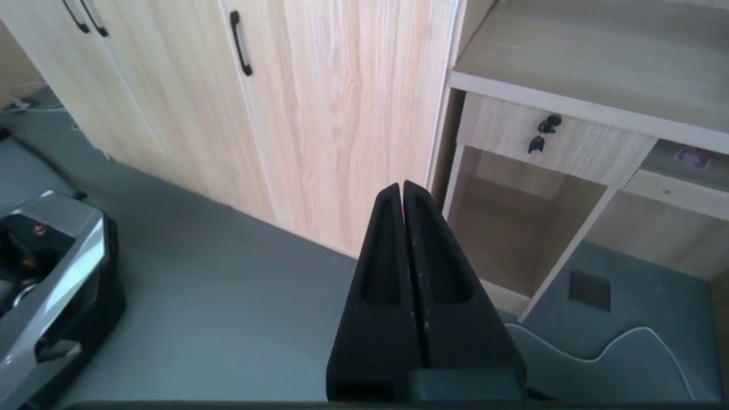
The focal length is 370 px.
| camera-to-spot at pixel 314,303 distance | 112.6 cm |
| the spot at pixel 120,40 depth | 94.8 cm |
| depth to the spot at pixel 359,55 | 68.8 cm |
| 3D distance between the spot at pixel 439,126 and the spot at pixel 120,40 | 83.7 cm |
